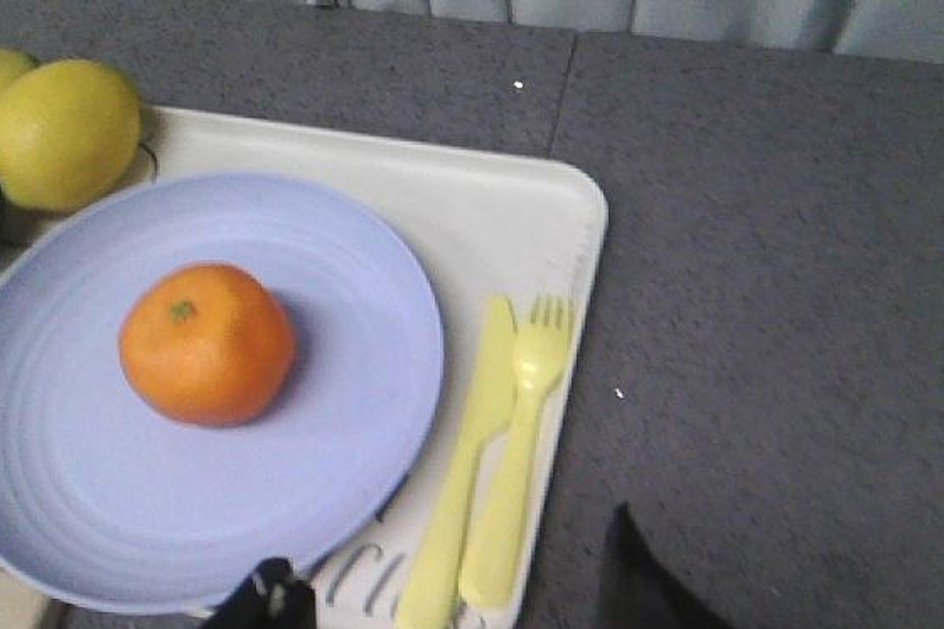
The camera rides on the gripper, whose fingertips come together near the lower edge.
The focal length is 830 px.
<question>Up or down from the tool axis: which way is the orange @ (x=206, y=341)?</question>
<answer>Down.</answer>
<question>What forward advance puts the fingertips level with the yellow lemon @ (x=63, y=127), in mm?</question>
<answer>319 millimetres.</answer>
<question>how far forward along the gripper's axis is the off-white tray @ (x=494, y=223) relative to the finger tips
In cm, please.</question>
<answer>32.6 centimetres.</answer>
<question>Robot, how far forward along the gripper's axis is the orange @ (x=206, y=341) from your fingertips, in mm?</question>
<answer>219 millimetres.</answer>
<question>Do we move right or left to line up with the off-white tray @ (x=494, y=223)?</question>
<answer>Right.</answer>
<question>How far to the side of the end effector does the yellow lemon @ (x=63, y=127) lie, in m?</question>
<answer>0.183 metres left.</answer>
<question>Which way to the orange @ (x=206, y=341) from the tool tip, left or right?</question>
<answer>Left.</answer>
